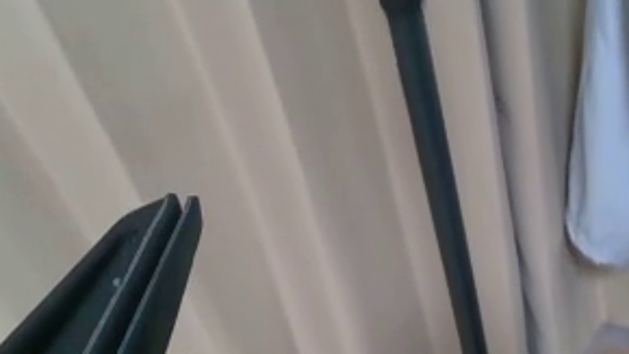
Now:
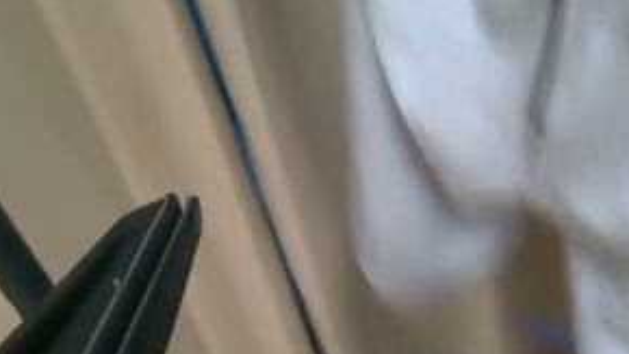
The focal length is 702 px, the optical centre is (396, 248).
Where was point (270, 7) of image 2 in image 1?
[536, 4]
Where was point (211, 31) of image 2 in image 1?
[485, 27]
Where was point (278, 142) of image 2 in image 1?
[525, 120]
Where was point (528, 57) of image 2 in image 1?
out of view
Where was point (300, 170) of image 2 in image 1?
[538, 145]
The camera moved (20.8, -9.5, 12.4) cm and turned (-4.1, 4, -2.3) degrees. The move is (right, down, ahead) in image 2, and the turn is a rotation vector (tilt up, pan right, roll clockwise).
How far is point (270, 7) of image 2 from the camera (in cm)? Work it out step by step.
Match in image 1: (536, 4)
Lens distortion: small
Corrected for the turn = (536, 4) rotated by (4.1, -4, 2.3) degrees = (500, -45)
Parallax in x = 500 - 270 = 230 px
Pixels from centre = 500 - 396 = 104 px
Depth = (focal length * move right - pixels from centre * move ahead) / parallax = (702 * 20.8 - 104 * 12.4) / 230 = (14601.6 - 1289.6) / 230 = 13312 / 230 = 57.9 cm
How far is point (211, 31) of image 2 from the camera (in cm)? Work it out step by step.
Match in image 1: (485, 27)
Lens distortion: small
Corrected for the turn = (485, 27) rotated by (4.1, -4, 2.3) degrees = (447, -25)
Parallax in x = 447 - 211 = 236 px
Pixels from centre = 447 - 396 = 51 px
Depth = (focal length * move right - pixels from centre * move ahead) / parallax = (702 * 20.8 - 51 * 12.4) / 236 = (14601.6 - 632.4) / 236 = 13969.2 / 236 = 59.2 cm
